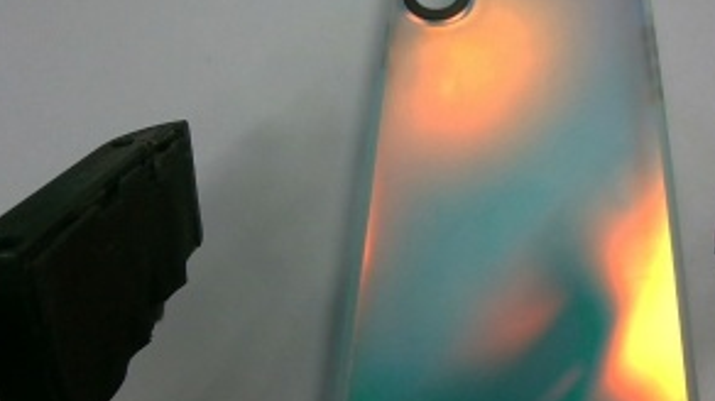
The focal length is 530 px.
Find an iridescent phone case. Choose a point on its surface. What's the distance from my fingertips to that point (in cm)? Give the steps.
Where the fingertips would meet: at (457, 156), depth ≈ 11.2 cm
Iridescent phone case: at (515, 323), depth ≈ 11.6 cm
Ahead = object depth - fingertip depth = 11.6 - 11.2 = 0.4 cm
Right of the fingertips ≈ 1.3 cm
Down from the fingertips ≈ 3.7 cm
Straight-line distance = sqrt(ahead^2 + right^2 + down^2) = sqrt(0.4^2 + 1.3^2 + 3.7^2) = 3.9 cm
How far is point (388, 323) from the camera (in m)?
0.12
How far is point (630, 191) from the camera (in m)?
0.13
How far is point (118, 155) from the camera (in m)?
0.07
